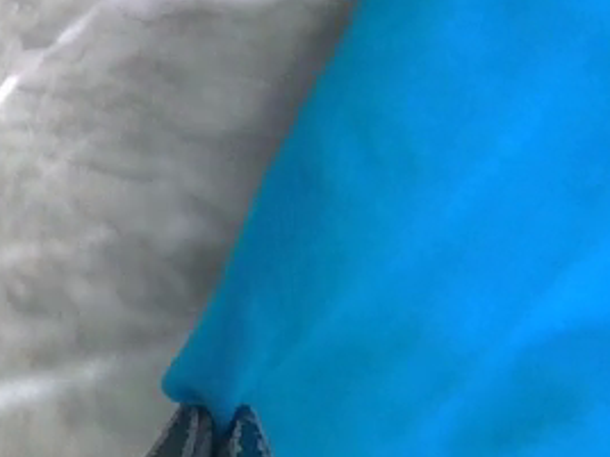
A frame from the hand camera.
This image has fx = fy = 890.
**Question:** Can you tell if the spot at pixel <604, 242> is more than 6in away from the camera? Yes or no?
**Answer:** Yes

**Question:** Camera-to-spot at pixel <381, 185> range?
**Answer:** That's 7.0in.

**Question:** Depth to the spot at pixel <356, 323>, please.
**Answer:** 7.3in, roughly.

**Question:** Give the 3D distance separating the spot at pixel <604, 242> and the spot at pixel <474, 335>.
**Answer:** Straight line: 1.4in.

